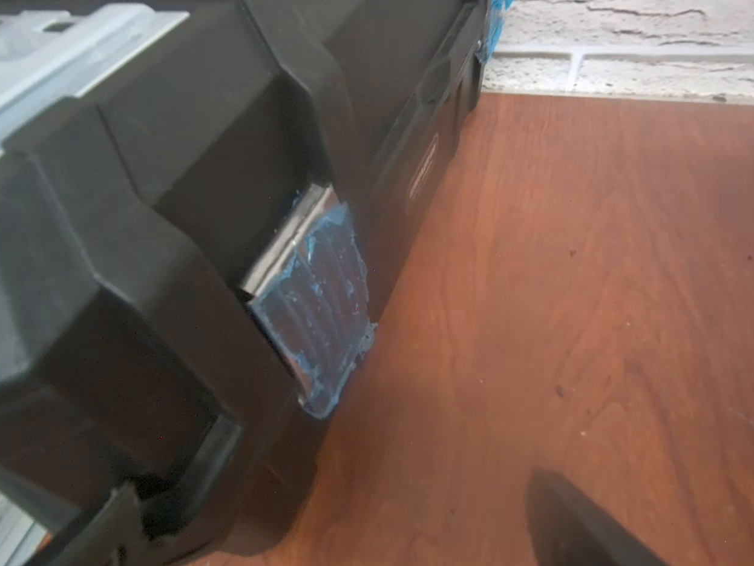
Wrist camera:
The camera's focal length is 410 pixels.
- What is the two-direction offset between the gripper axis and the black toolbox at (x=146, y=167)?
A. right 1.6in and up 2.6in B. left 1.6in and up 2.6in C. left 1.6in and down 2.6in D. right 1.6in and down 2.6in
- B
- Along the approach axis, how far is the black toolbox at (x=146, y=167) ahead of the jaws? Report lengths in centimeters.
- 2.2cm
